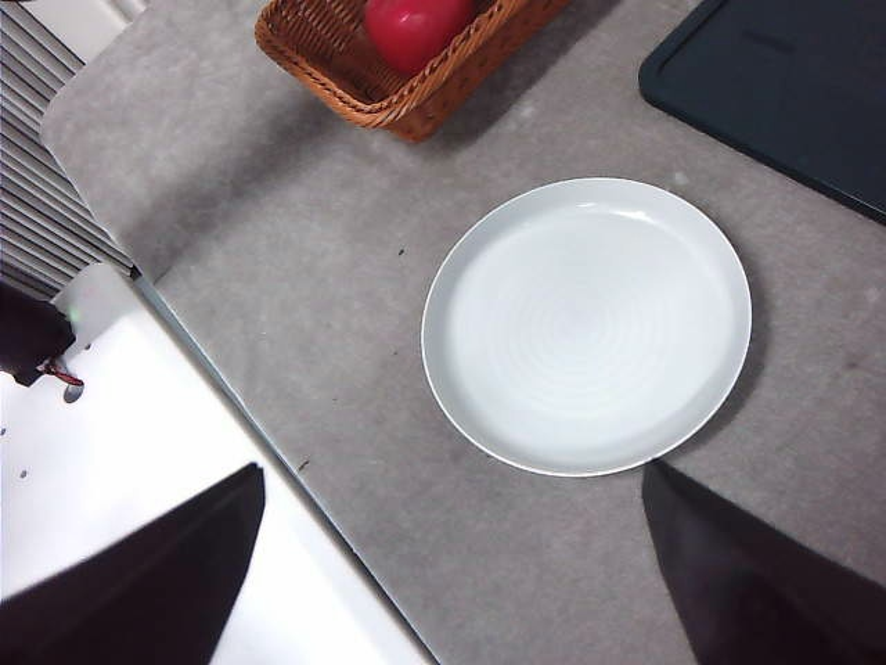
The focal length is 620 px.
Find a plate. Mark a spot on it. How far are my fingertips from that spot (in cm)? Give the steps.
Where the fingertips would meet: at (458, 480), depth ≈ 12.3 cm
Plate: at (586, 322), depth ≈ 37.0 cm
Ahead = object depth - fingertip depth = 37.0 - 12.3 = 24.7 cm
Right of the fingertips ≈ 7.7 cm
Down from the fingertips ≈ -3.5 cm
Total distance = √(ahead² + right² + down²) = √(24.7² + 7.7² + (-3.5)²) = 26.1 cm
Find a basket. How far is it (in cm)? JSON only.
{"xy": [314, 38], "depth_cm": 52.1}
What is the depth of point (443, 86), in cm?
43.6
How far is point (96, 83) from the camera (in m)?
0.66
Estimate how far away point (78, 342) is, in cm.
51.3
